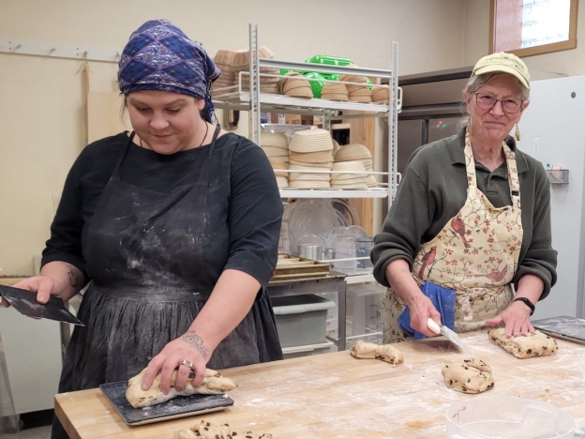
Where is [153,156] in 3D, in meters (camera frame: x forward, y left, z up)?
(1.65, 0.35, 0.16)

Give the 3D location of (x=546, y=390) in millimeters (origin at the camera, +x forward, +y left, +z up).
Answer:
(1386, -564, -381)

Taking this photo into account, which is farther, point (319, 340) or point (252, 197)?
point (319, 340)

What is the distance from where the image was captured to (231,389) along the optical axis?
1.33 metres

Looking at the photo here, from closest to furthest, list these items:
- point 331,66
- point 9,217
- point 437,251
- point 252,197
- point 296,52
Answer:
point 252,197 < point 437,251 < point 331,66 < point 9,217 < point 296,52

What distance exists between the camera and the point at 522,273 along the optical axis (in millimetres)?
2041

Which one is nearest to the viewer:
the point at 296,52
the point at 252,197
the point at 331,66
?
the point at 252,197

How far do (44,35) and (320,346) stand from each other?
8.14 ft

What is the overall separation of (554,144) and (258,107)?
1.98 meters

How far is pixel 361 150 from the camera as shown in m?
3.60

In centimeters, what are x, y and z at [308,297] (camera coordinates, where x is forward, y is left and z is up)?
(353, -9, -43)

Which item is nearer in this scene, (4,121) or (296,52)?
(4,121)

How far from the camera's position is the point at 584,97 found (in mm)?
3761

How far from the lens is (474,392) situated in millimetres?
1358

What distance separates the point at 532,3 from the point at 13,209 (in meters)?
3.98

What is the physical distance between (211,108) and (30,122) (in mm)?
2616

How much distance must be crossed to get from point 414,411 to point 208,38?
3.63 meters

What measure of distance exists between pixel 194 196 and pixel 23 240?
2.78 m

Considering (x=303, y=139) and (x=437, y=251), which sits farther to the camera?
(x=303, y=139)

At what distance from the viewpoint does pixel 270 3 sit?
4.64 meters

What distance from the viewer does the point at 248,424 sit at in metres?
1.21

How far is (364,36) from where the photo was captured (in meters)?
5.04

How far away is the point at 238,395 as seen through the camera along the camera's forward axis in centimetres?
137
